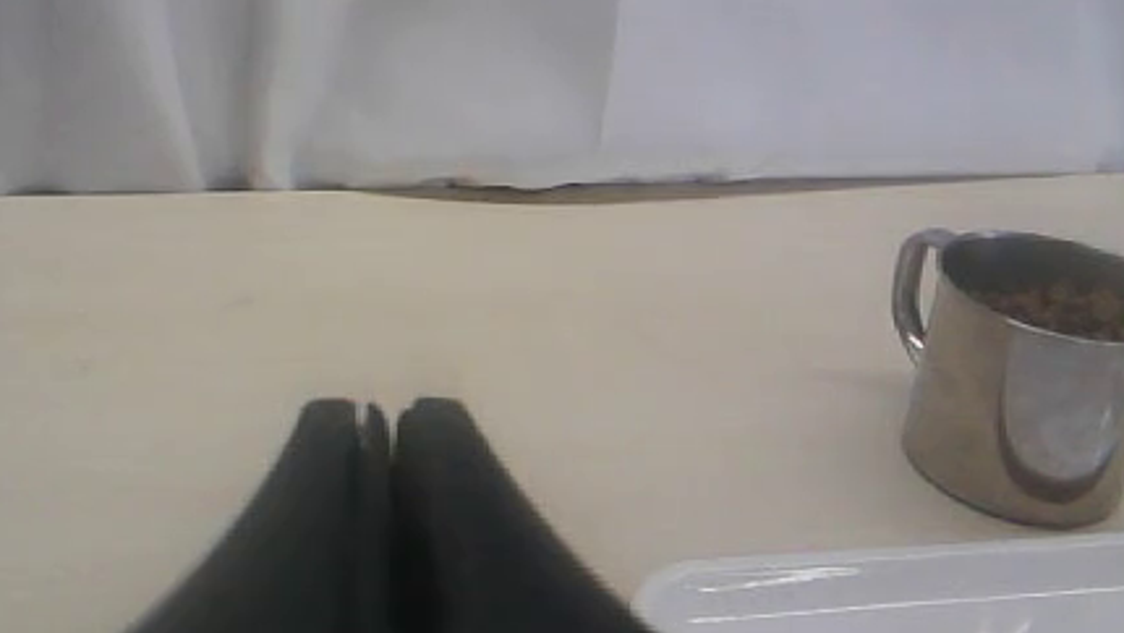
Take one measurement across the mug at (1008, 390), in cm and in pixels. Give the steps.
Real size ≈ 10.8 cm
Opposite edges: (971, 504), (1058, 241)
Size in the image = √((1058 − 971)² + (504 − 241)²) = 277 px
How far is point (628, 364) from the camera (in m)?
0.550
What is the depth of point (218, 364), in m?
0.543
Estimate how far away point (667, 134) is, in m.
0.697
